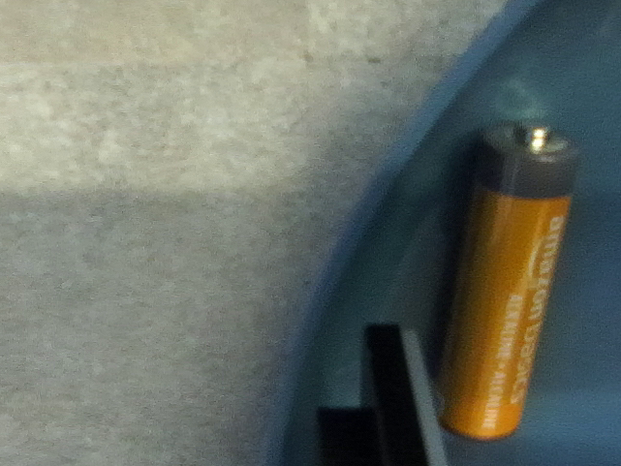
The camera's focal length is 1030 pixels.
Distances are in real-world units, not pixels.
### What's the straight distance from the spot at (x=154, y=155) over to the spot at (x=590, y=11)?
6.5 cm.

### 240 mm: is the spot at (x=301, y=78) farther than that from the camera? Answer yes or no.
No.

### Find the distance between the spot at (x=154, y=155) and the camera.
15.3 cm.

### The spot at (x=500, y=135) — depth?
14.7 cm.

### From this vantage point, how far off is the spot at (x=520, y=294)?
14.8 cm.

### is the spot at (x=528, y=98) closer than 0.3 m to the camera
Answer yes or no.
Yes.

